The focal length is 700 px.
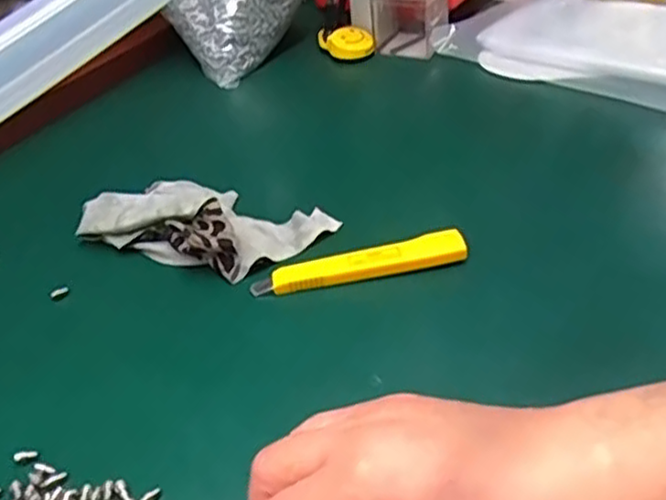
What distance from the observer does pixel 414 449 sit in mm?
230

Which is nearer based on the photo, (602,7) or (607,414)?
(607,414)

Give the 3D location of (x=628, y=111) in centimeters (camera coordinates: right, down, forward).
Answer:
(23.0, -10.8, 54.4)

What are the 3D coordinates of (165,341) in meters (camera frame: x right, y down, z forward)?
(-0.092, 0.050, 0.383)

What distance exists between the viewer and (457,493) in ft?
0.717

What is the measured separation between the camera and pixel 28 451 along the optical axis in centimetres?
32.9

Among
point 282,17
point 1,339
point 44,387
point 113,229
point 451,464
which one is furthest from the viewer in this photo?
point 282,17

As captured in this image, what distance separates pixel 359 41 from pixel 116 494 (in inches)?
19.15

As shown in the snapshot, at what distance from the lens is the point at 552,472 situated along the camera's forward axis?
223 millimetres

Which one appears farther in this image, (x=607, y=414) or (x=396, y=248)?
(x=396, y=248)

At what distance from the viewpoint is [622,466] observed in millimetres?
224

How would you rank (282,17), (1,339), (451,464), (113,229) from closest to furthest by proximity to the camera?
(451,464) < (1,339) < (113,229) < (282,17)

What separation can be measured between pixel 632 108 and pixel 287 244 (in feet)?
0.980

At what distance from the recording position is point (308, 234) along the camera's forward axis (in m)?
0.441

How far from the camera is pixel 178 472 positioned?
315mm

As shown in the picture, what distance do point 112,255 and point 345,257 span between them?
156mm

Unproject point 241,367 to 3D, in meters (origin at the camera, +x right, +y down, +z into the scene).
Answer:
(-0.048, 0.062, 0.367)

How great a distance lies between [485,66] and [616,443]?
0.466m

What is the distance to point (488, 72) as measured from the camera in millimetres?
609

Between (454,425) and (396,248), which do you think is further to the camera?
(396,248)

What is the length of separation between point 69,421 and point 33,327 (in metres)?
0.084

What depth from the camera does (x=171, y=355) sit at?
0.375 m

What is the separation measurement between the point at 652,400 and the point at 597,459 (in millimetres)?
32
